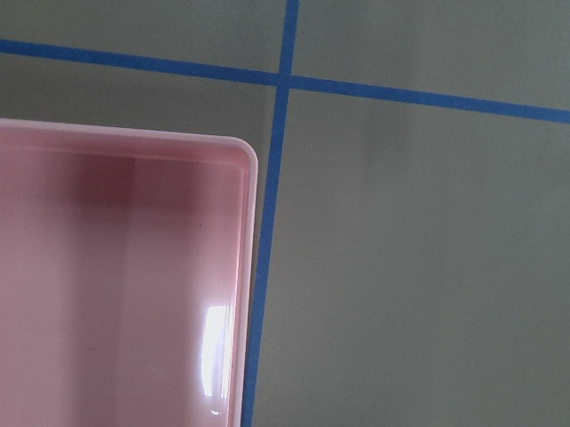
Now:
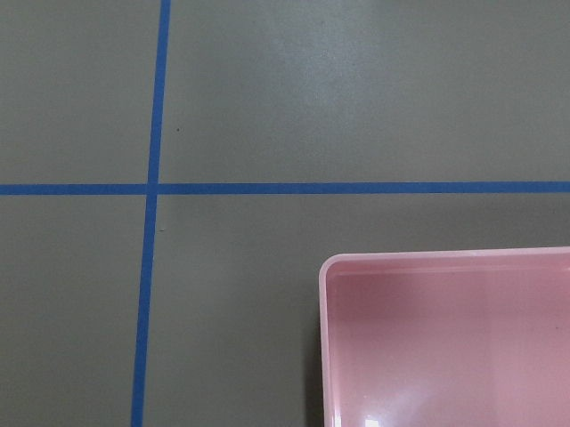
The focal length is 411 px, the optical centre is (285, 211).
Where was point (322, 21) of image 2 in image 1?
out of view
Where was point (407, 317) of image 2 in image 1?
[44, 197]
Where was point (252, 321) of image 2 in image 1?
out of view
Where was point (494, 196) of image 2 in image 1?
[167, 75]
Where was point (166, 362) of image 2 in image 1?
out of view
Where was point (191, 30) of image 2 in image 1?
out of view
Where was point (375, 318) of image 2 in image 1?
[9, 196]
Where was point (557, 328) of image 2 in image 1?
[202, 225]
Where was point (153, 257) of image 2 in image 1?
out of view
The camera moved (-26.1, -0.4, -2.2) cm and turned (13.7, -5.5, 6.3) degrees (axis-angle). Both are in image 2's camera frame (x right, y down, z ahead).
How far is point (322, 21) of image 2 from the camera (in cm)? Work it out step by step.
In image 1: out of view, so can't triangulate
Estimated depth ≈ 41.5 cm
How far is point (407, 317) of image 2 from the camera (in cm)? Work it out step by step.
In image 1: (44, 197)
Lens distortion: small
Without the rotation = (44, 197) rotated by (-13.7, 5.5, -6.3) degrees = (94, 319)
Shift in x = 94 - 407 = -313 px
Pixels from centre = 94 - 285 = -191 px
Depth = (focal length × move right - pixels from centre × move ahead) / shift = (411 × (-26.1) - (-191) × (-2.2)) / (-313) = (-10727.1 - 420.2) / (-313) = -11147.3 / (-313) = 35.6 cm
